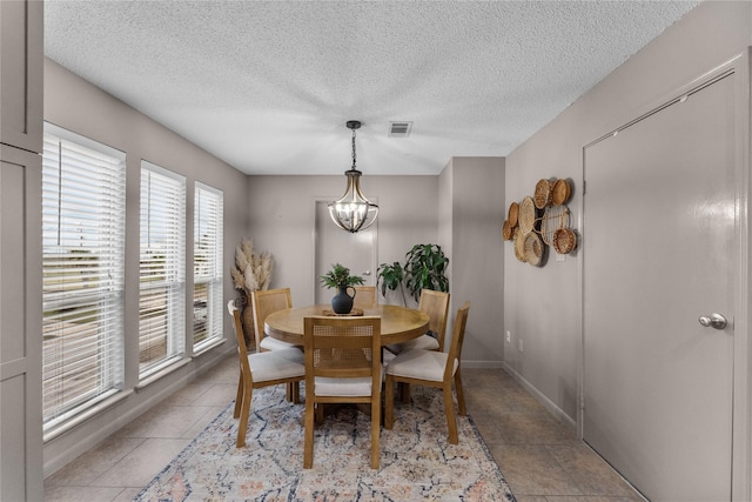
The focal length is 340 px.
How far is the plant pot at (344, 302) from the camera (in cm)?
282.0
